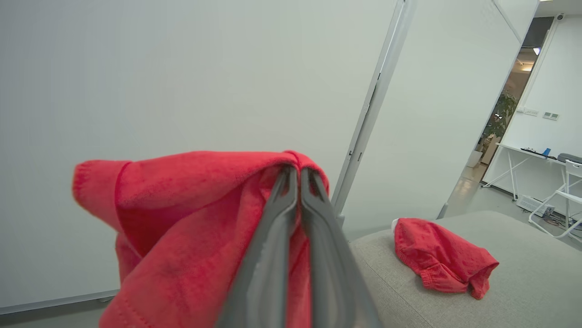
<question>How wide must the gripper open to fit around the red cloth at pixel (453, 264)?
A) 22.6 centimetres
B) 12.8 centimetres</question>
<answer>B)</answer>
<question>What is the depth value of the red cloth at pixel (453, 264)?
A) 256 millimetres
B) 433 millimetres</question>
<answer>B)</answer>
